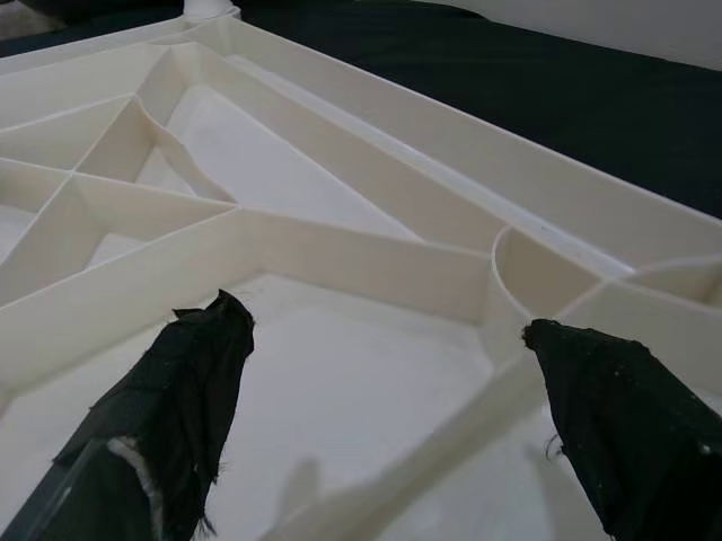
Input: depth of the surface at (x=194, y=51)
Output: 340 mm
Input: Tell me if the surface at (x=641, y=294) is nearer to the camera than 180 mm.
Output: yes
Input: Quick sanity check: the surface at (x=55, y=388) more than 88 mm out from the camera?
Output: yes
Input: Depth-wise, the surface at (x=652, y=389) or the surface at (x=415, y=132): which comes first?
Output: the surface at (x=652, y=389)
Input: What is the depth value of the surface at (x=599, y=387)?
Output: 77 mm
